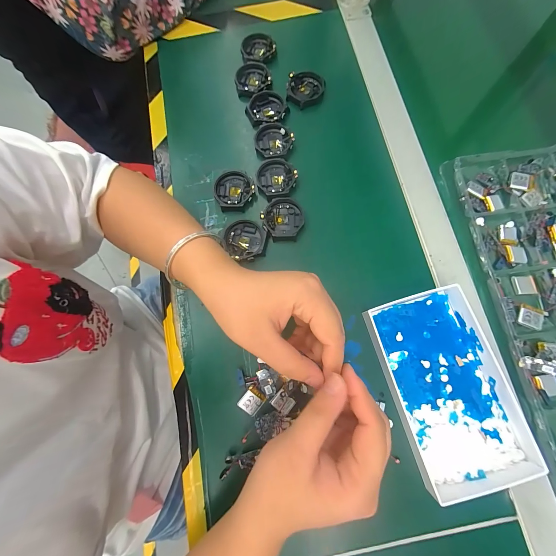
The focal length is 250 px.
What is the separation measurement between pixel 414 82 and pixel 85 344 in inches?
26.01

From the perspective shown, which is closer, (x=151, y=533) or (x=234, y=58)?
(x=151, y=533)

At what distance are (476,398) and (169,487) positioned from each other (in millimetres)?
401

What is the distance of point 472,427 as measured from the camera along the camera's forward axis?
237 millimetres

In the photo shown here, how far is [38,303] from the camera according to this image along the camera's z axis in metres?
0.195

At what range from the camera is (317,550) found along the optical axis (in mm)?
376

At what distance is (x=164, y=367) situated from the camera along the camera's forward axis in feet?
1.205

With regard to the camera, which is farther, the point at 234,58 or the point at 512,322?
the point at 234,58

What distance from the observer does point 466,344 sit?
259 mm

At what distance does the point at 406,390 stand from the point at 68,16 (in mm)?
595

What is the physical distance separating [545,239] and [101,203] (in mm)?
482

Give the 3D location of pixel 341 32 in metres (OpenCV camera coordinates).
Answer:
(0.097, -0.369, 0.381)

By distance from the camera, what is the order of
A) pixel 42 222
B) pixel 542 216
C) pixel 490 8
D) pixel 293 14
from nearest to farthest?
pixel 42 222, pixel 542 216, pixel 293 14, pixel 490 8

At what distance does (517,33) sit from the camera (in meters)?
0.689

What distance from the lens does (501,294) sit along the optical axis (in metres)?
0.274

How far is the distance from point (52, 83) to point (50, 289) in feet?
1.784

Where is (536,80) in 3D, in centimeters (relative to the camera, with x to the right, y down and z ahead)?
(56.8, -43.3, 54.3)

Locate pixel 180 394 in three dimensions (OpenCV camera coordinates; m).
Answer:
(-0.101, 0.122, 0.270)

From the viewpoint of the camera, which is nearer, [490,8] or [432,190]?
[432,190]

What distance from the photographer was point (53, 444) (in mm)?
205

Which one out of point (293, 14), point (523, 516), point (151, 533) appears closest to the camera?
point (523, 516)

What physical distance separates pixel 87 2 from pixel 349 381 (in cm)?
51.5

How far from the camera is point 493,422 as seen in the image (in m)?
0.239
